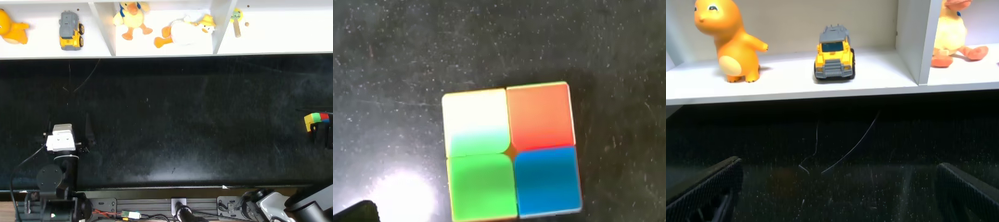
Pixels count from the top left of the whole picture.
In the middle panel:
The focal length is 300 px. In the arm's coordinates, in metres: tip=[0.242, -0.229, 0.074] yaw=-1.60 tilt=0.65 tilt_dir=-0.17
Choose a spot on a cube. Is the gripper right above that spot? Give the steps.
Cube: at (511, 153)
Going straight down, the gripper lands at: (525, 193)
Offset right in the image ≈ -0.005 m
Offset up in the image ≈ 0.016 m
Image right, in the arm's axes = (cos(yaw), sin(yaw)) = (cos(-1.60), sin(-1.60)) = (-0.029, -1.000)
Image up, in the arm's axes = (-sin(yaw), cos(yaw)) = (1.000, -0.029)
Move = offset right * image right + offset up * image up = -0.005 * (-0.029, -1.000) + 0.016 * (1.000, -0.029) = (0.016, 0.005) m
Target = tip + move = (0.242, -0.229) + (0.016, 0.005) = (0.258, -0.224) m
Distance to move = sqrt(0.016^2 + 0.005^2) = 0.017 m
Lined up (within 0.02 m)? 0.017 < 0.02, so yes
